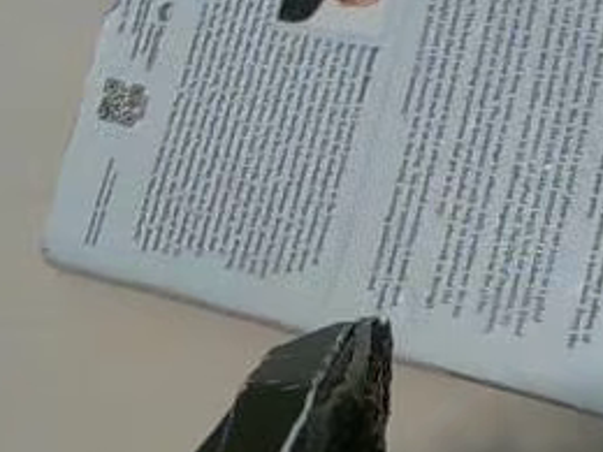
[request] Tell me if the spot at (228, 177) is nearer to the camera than 0.14m. True or false?
[reply] false
[request] the depth at the spot at (89, 121)?
[reply] 0.34m
[request] Who's farther from the camera here, the spot at (298, 228) or the spot at (543, 395)?
[reply] the spot at (298, 228)
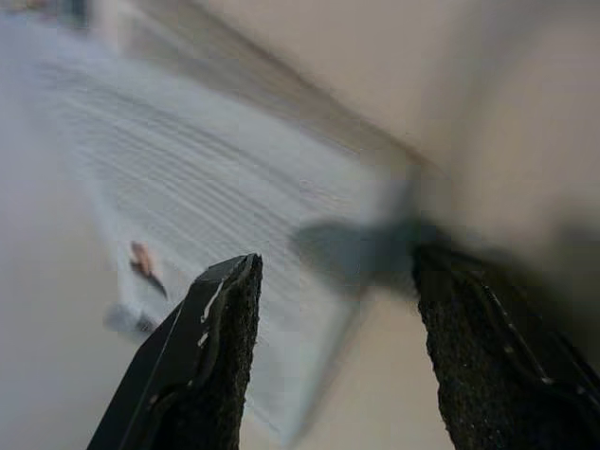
[request] Tell me if the spot at (245, 276) is nearer to the camera than 0.05m. True or false?
[reply] false
[request] the depth at the spot at (300, 377)?
[reply] 0.15m
[request] Who's farther from the camera here, the spot at (497, 135) or the spot at (252, 92)?
[reply] the spot at (252, 92)
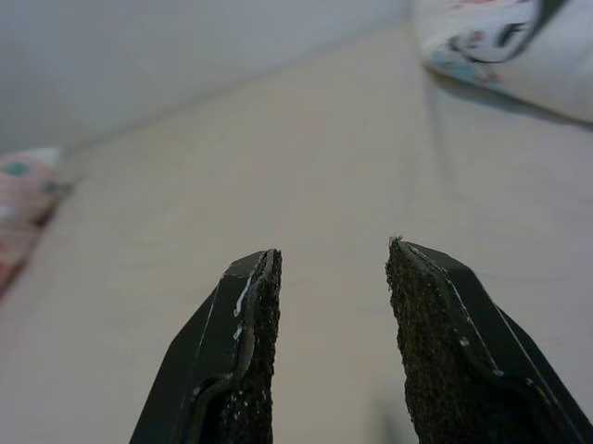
[request] Tell me if the spot at (434, 404) is nearer to the camera than 0.2m. True or false?
[reply] true
[request] the depth at the spot at (451, 102)?
[reply] 0.45m
[request] Who's farther from the camera here, the spot at (435, 340) or the spot at (447, 200)?
[reply] the spot at (447, 200)
